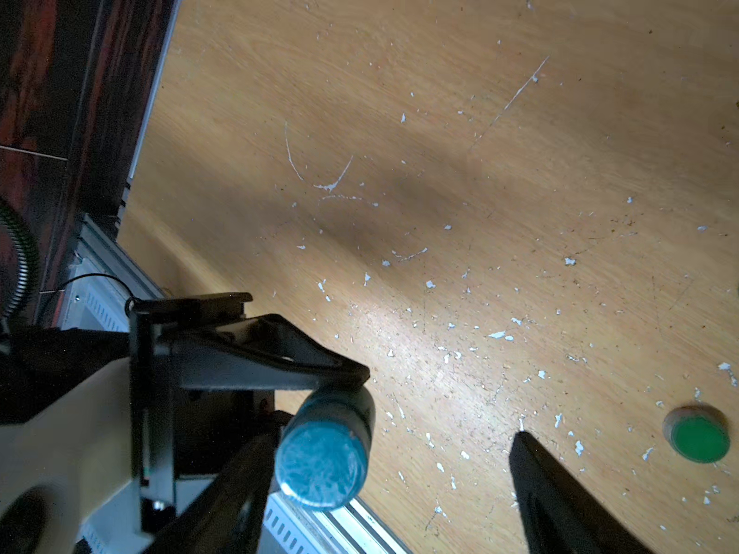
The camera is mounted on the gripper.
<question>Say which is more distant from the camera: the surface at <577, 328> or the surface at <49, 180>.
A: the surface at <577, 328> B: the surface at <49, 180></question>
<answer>B</answer>
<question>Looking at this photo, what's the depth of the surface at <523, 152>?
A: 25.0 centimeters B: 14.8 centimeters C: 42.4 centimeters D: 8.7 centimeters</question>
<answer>A</answer>
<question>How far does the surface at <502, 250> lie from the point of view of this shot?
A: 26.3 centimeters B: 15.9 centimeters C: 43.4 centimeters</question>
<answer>A</answer>
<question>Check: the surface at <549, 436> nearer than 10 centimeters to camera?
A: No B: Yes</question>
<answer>A</answer>
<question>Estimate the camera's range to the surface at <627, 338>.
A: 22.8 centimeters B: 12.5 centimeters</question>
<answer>A</answer>
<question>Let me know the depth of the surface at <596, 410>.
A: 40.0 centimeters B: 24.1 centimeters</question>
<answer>B</answer>
